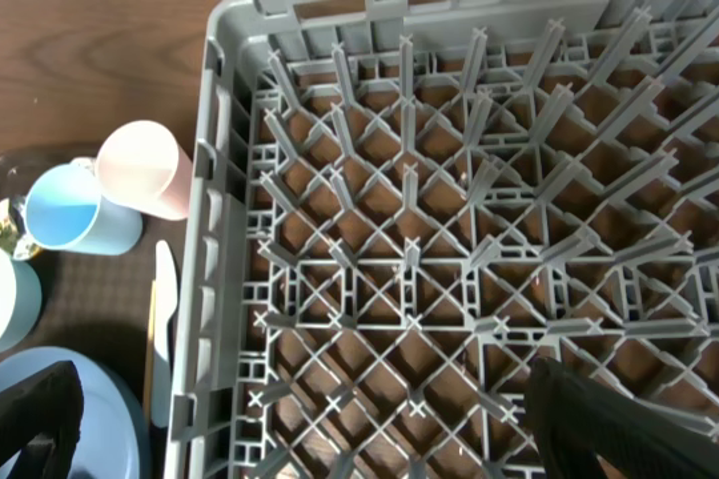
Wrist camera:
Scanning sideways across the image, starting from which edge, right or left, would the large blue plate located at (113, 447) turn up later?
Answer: right
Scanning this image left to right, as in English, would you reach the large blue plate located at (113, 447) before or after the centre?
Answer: before
